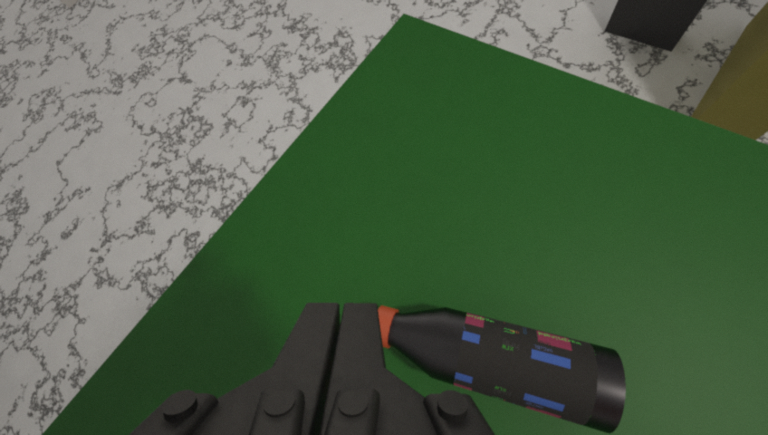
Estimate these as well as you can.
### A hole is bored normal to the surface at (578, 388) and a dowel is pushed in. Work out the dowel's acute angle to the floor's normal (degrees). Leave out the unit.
10

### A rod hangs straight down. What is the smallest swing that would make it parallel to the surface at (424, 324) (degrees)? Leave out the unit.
58

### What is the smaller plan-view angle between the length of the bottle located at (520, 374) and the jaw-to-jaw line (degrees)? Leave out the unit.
15

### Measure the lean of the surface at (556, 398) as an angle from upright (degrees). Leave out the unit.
58

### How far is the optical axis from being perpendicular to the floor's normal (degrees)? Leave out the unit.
66

